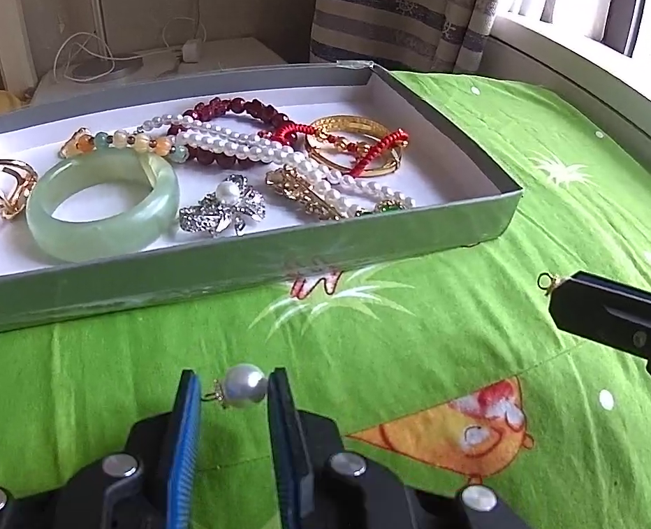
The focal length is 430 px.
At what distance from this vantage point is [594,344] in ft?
0.595

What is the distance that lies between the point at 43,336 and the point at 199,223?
8.4 centimetres

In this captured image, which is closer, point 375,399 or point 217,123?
point 375,399

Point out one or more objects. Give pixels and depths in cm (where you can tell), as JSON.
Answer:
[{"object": "green printed bedspread", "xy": [446, 322], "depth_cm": 17.9}, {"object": "pale green bangle", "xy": [102, 210]}, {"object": "shallow grey tray", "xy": [209, 280], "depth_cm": 16.2}, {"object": "white bead strand", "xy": [258, 147]}, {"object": "gold ring", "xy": [3, 186]}, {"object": "gold bangle", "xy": [352, 140]}]

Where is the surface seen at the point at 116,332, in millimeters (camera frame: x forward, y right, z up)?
(151, -80, -26)

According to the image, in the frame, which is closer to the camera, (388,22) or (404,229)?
(404,229)

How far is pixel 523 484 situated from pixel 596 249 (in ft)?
0.546

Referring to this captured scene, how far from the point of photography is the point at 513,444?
141mm

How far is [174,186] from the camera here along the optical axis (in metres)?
0.190

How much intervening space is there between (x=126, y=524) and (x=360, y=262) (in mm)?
146

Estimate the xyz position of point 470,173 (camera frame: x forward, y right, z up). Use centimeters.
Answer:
(23.8, 8.6, 5.2)

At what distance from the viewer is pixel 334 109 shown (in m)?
0.304

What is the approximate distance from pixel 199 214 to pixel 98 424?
0.104 m

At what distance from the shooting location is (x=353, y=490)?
0.073 m

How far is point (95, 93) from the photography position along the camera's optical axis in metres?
0.240

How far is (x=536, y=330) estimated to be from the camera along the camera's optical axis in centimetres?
18.2

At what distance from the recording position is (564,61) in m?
0.451
